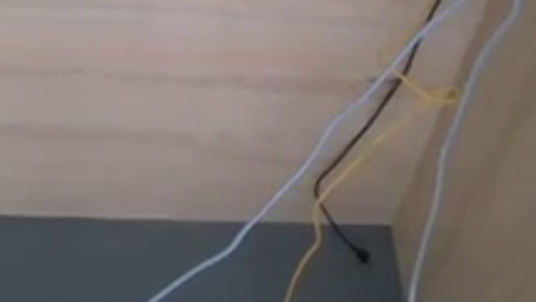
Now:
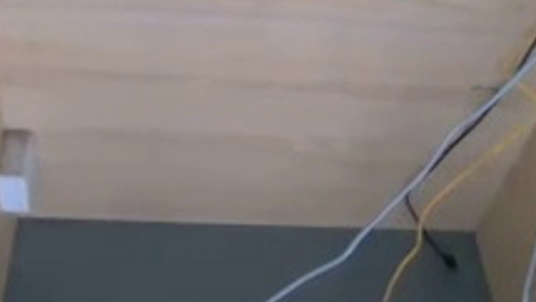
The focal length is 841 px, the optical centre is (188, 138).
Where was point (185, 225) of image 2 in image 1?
[98, 221]
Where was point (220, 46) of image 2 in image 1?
[108, 39]
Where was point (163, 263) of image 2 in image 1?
[73, 258]
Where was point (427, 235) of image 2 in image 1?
[337, 229]
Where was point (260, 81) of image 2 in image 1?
[152, 74]
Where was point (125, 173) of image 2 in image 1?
[32, 168]
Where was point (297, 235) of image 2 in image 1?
[210, 230]
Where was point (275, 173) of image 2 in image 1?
[181, 167]
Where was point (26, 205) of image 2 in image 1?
out of view
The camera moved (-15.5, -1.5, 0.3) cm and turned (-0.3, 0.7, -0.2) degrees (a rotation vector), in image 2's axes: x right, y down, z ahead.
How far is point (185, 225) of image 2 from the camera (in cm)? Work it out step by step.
Same point in image 1: (98, 221)
Lens distortion: small
Corrected for the turn = (98, 221) rotated by (0.3, -0.7, 0.2) degrees = (87, 216)
Shift in x = 87 - 185 = -98 px
Pixels from centre = 87 - 188 = -101 px
Depth = (focal length * move right - pixels from centre * move ahead) / shift = (841 * (-15.5) - (-101) * 0.3) / (-98) = (-13035.5 - (-30.3)) / (-98) = -13005.2 / (-98) = 132.7 cm
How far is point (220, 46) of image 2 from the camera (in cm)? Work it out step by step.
Same point in image 1: (108, 39)
Lens distortion: small
Corrected for the turn = (108, 39) rotated by (0.3, -0.7, 0.2) degrees = (98, 34)
Shift in x = 98 - 220 = -122 px
Pixels from centre = 98 - 188 = -90 px
Depth = (focal length * move right - pixels from centre * move ahead) / shift = (841 * (-15.5) - (-90) * 0.3) / (-122) = (-13035.5 - (-27)) / (-122) = -13008.5 / (-122) = 106.6 cm
